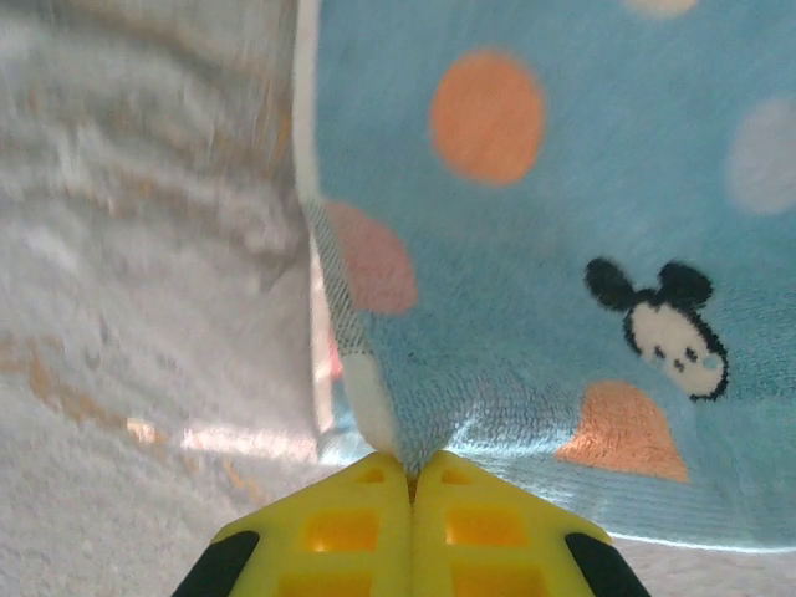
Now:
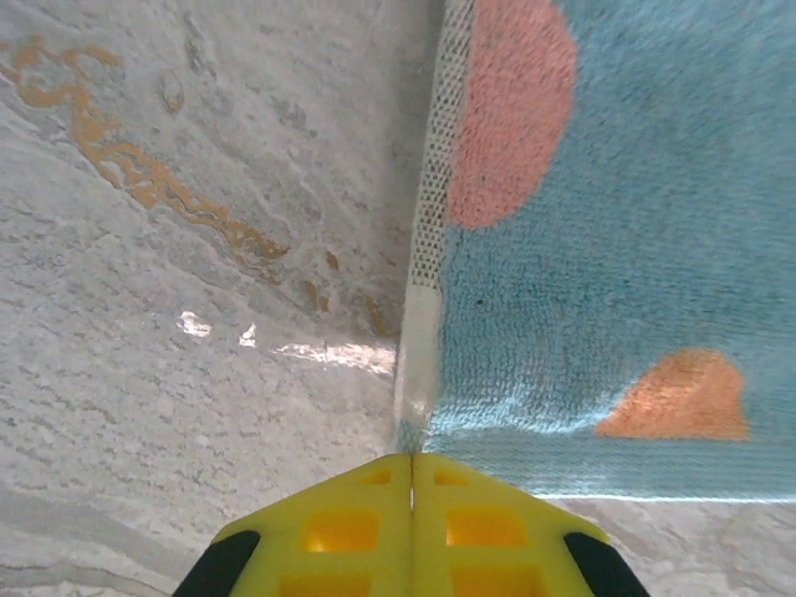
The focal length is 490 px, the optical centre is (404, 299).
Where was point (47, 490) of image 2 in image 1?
out of view
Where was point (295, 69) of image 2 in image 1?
[167, 338]
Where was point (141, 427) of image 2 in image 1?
[69, 565]
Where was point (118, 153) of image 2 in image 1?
[58, 393]
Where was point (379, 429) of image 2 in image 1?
hidden
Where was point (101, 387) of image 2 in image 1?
[40, 540]
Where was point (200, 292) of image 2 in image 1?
[112, 470]
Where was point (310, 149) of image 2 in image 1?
[179, 380]
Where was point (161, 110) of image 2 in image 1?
[85, 367]
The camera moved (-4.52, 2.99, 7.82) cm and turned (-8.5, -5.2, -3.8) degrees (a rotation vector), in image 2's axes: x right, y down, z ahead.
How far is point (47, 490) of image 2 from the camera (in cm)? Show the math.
Same point in image 1: out of view, so can't triangulate
Depth ≈ 12.8 cm
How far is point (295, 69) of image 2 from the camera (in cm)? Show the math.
Same point in image 1: (167, 338)
Lens distortion: small
Corrected for the turn = (167, 338) rotated by (8.5, 5.2, 3.8) degrees = (220, 251)
Shift in y = 251 − 69 = 182 px
Pixels from centre = 251 − 299 = -48 px
Depth = (focal length × move down − pixels from centre × move ahead) / shift = (490 × 2.99 − (-48) × 7.82) / 182 = (1465.1 − (-375.36)) / 182 = 1840.46 / 182 = 10.1 cm
